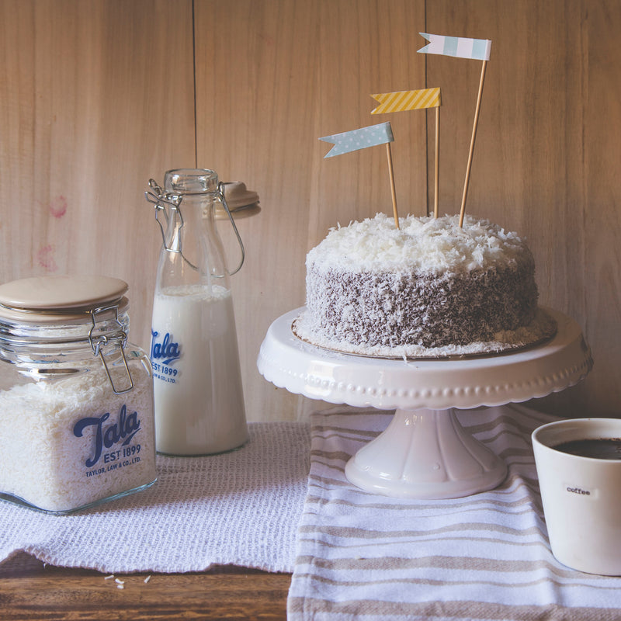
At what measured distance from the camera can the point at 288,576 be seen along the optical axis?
67cm

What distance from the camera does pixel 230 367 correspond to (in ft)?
3.13

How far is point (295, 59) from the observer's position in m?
1.05

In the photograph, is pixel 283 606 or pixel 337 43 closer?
pixel 283 606

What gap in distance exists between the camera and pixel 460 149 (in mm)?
1066

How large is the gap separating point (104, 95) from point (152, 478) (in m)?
0.56

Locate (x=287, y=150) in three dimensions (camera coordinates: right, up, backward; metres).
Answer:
(-0.03, 0.23, -1.08)

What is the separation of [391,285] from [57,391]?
1.20ft

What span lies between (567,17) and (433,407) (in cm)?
63

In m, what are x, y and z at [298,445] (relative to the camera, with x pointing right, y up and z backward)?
(-0.02, -0.18, -1.00)

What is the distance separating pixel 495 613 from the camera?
594 mm

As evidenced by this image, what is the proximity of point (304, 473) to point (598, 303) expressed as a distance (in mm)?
514

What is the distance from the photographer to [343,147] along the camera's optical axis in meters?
0.84

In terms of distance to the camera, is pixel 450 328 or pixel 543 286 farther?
pixel 543 286

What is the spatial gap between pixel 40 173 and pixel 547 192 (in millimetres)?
741

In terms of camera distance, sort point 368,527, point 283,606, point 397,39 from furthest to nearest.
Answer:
point 397,39 → point 368,527 → point 283,606

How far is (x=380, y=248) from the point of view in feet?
2.55

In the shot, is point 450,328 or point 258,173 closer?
point 450,328

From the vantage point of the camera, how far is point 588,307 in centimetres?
109

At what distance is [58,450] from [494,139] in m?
0.72

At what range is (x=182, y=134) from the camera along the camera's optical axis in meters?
1.08

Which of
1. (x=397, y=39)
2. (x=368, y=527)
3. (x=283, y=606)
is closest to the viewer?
(x=283, y=606)

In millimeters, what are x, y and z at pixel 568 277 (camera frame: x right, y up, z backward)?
(379, 48, -1084)
